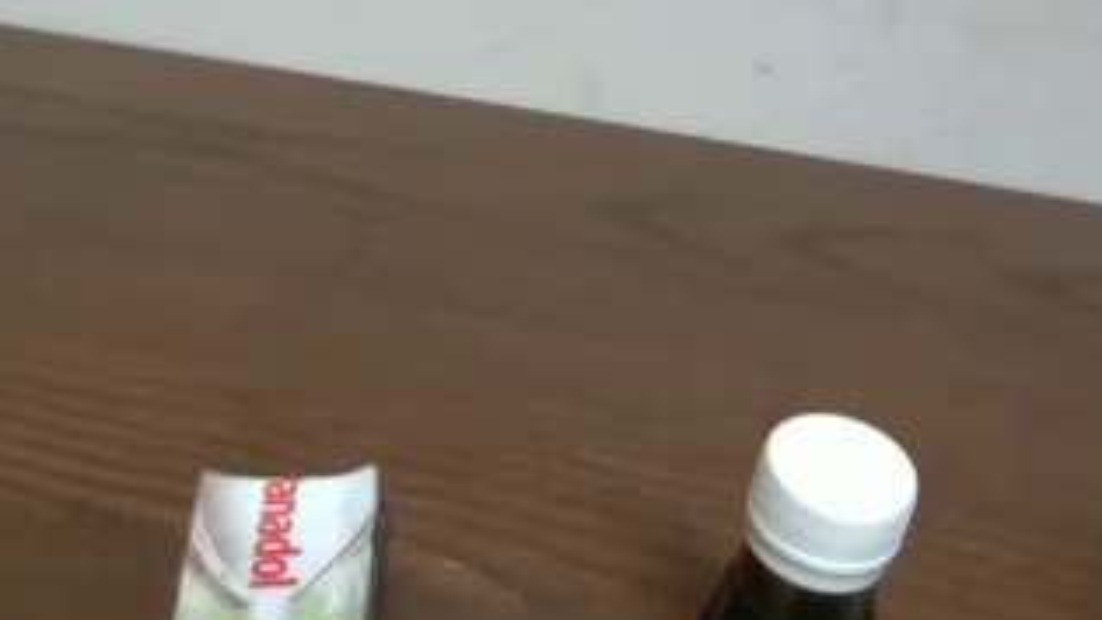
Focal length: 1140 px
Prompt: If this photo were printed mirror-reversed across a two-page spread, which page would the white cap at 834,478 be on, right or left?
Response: left

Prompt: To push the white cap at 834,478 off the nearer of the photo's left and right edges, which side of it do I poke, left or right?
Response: left

